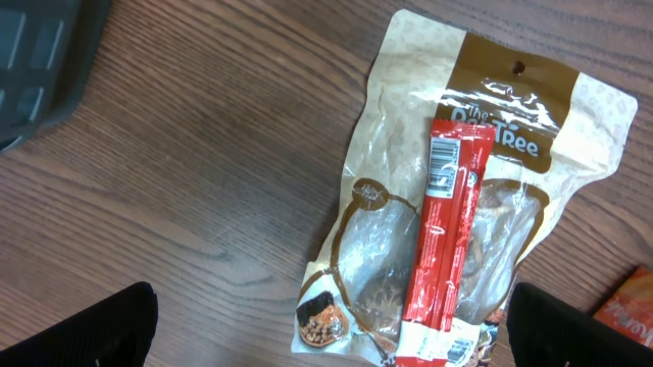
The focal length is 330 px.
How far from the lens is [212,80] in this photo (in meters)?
0.210

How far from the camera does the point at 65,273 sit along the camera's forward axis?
0.258m

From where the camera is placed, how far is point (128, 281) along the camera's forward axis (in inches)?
10.11

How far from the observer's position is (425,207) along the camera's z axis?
0.187m

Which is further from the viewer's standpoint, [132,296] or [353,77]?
[353,77]

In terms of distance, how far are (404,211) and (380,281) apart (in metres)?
0.050

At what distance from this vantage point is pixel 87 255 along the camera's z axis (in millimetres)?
252

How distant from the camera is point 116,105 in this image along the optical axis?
0.716ft

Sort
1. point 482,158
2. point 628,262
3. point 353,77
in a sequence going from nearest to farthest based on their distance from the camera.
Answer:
point 482,158
point 353,77
point 628,262

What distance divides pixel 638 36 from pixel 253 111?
0.230 meters

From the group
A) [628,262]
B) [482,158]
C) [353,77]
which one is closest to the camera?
[482,158]

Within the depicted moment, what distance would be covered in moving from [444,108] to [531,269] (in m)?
0.136

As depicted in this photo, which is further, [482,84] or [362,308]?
[362,308]

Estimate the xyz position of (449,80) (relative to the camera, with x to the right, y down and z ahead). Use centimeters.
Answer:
(6.9, -5.9, 18.6)

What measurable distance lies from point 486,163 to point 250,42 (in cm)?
15.5

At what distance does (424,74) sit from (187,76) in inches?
5.77

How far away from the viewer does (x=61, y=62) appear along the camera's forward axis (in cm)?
17.5

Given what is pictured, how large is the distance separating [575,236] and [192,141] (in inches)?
10.48

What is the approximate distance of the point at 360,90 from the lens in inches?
8.09

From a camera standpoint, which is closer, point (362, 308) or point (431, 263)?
point (431, 263)

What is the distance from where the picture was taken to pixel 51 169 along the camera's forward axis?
234mm

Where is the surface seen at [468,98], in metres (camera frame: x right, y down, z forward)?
(0.079, -0.048, 0.184)

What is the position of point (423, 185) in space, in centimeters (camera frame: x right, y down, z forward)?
(5.6, 0.0, 19.3)
